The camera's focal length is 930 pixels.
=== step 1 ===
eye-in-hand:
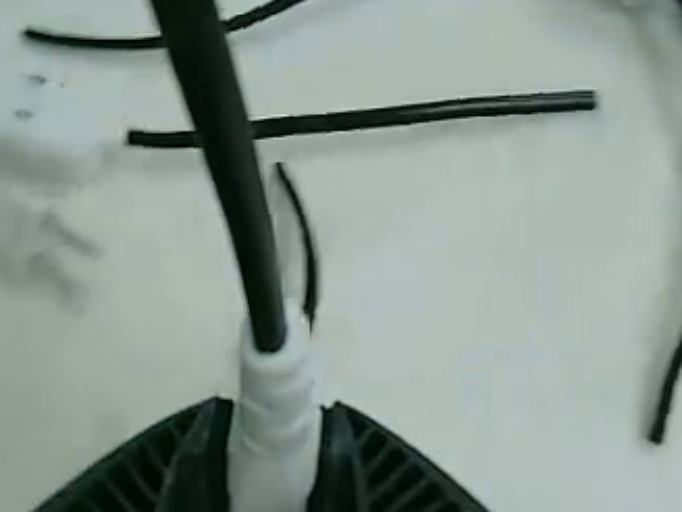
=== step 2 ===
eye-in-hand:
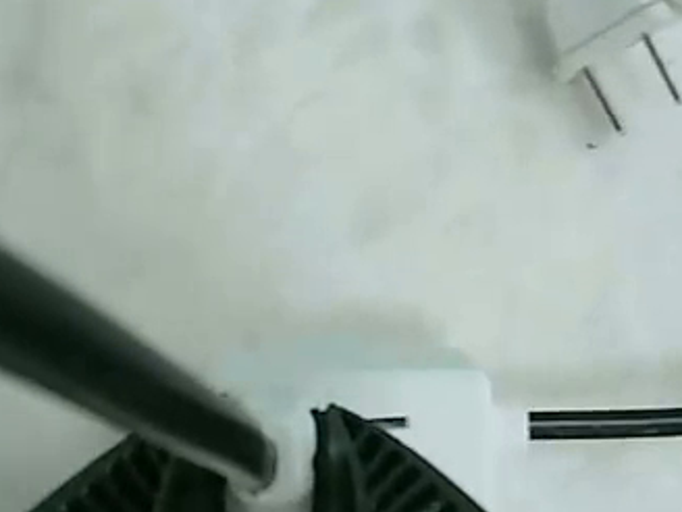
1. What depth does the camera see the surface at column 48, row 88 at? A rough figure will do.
19 centimeters
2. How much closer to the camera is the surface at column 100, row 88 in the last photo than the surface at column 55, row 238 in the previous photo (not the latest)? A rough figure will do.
7 centimeters
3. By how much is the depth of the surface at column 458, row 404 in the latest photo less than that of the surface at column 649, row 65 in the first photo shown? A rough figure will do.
11 centimeters
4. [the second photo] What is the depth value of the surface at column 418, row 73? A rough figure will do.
20 centimeters
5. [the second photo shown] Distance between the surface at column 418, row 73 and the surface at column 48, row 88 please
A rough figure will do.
8 centimeters
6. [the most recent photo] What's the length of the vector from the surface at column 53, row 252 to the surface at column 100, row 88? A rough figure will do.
4 centimeters
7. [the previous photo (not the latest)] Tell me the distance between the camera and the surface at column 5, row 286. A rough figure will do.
26 centimeters
